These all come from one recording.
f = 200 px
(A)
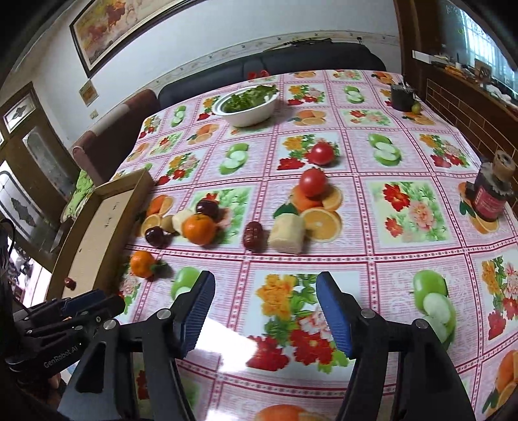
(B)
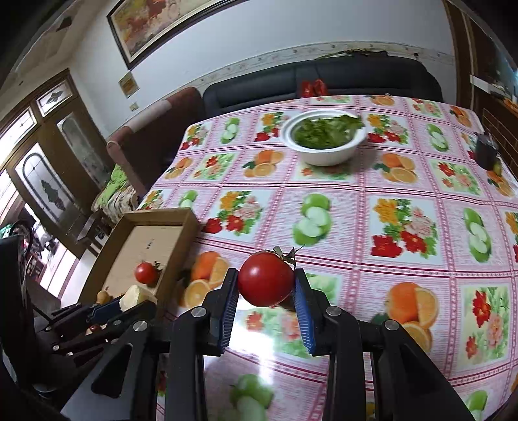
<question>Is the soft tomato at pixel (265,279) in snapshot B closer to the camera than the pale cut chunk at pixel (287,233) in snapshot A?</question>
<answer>Yes.</answer>
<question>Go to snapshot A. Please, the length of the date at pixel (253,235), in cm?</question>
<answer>3.1 cm.</answer>
